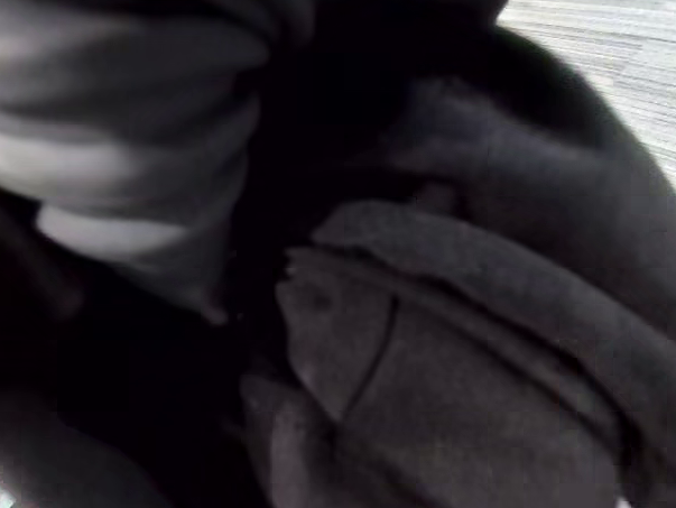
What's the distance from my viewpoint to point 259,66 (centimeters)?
About 6.9 centimeters.
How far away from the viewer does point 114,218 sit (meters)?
Roughly 0.078 meters from the viewpoint.
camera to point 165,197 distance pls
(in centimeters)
Depth: 7.5 centimeters.
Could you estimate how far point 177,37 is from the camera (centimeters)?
Point 177,37 sits about 5.8 centimeters away.
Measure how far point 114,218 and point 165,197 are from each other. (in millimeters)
About 13 millimeters apart.
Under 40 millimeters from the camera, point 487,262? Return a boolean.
false
